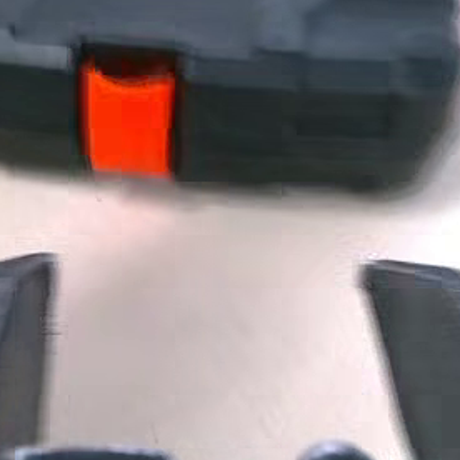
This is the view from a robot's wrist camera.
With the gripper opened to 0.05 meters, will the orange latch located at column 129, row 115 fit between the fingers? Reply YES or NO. YES
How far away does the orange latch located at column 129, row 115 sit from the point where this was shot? 203 millimeters
